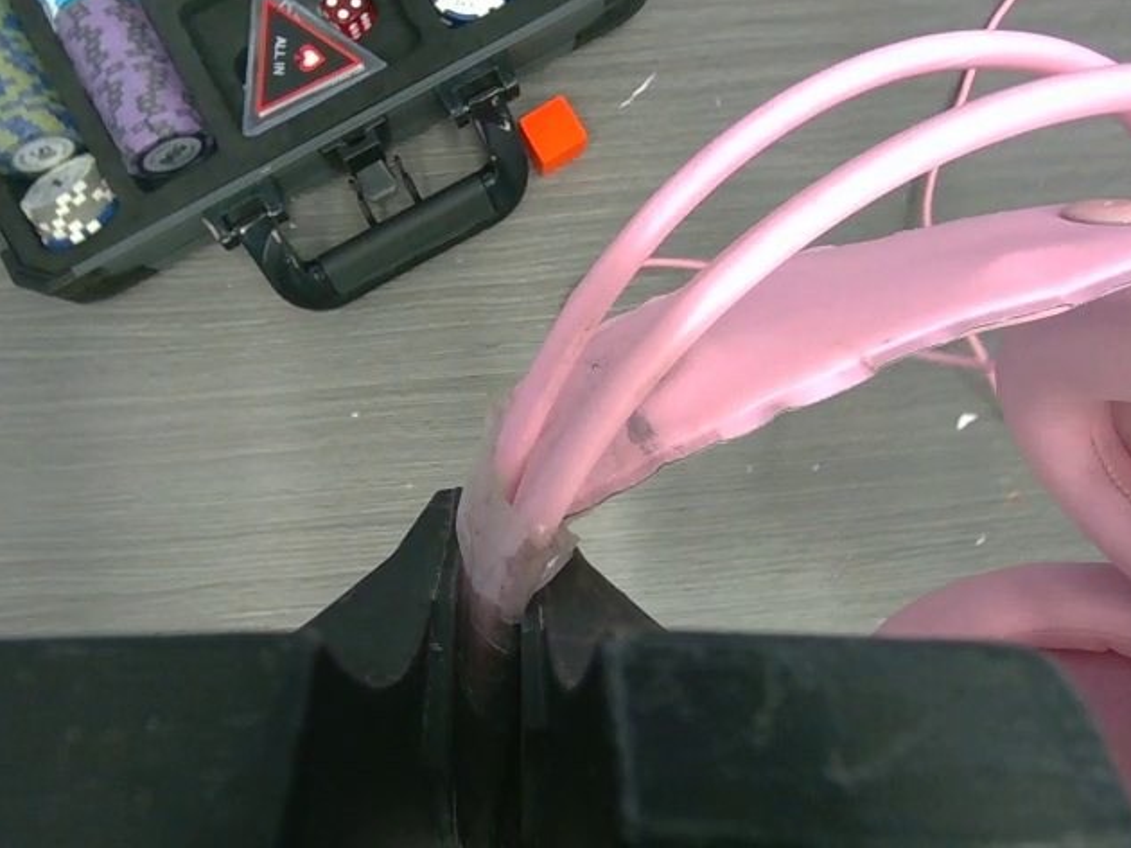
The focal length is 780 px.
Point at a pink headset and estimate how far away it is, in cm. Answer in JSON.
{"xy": [1117, 282], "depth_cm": 10.7}
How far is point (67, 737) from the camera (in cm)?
3.2
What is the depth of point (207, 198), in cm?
34.4
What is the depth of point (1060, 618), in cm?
15.3
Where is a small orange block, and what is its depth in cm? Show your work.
Pixel: (550, 124)
Endpoints: (537, 109), (569, 161)
Span in the image = sqrt((569 - 537)**2 + (161 - 109)**2) = 61 px
Real span ~ 2.9 cm
Distance from the camera = focal length * real span / span in the image = 780 * 2.9 / 61 = 37.1 cm
